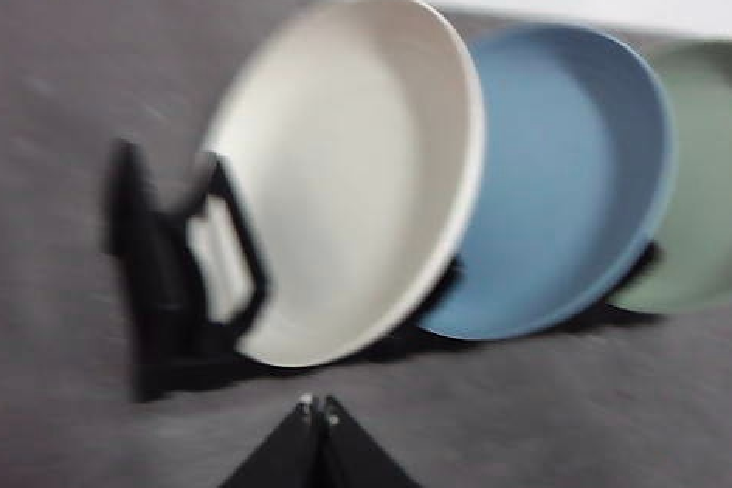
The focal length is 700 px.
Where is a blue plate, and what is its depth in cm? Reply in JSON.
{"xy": [577, 180], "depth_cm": 41.5}
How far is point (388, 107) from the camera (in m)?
0.379
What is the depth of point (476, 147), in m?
0.309
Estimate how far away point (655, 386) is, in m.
0.499
